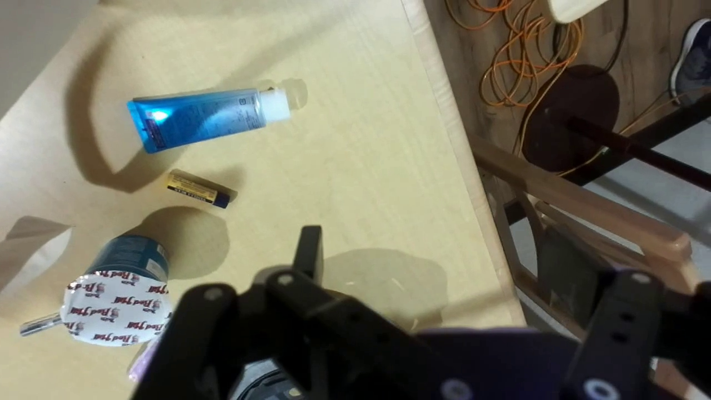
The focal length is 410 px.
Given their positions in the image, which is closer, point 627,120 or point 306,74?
point 306,74

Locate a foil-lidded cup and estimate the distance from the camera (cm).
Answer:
(116,308), 39.1 cm

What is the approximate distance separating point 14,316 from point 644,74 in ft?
5.82

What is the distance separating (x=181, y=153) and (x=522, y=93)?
118.9 centimetres

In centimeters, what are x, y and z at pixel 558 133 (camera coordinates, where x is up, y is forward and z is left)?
(23.8, 142.0, -69.9)

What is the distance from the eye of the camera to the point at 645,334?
0.286 ft

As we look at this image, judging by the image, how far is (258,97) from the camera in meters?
0.39

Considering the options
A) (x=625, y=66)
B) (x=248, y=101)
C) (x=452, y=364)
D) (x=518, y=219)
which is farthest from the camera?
(x=625, y=66)

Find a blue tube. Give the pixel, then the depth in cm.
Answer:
[194, 119], 39.1 cm

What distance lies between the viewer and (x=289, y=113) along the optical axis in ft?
1.32

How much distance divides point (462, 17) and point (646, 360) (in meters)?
1.24

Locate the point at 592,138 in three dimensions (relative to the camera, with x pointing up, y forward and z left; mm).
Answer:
(206, 1339, -771)

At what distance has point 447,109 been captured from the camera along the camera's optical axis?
1.545ft

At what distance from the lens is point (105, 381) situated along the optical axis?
53.4 centimetres

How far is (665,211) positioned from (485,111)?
0.60m

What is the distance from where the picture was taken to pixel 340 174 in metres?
0.48

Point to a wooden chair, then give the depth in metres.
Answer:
(583, 194), 0.668 metres

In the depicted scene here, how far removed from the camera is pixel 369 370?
0.261 feet

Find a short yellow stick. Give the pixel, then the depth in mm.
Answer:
[191,189], 427 mm

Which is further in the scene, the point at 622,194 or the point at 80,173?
the point at 622,194

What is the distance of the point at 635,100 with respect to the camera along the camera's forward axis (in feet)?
4.78
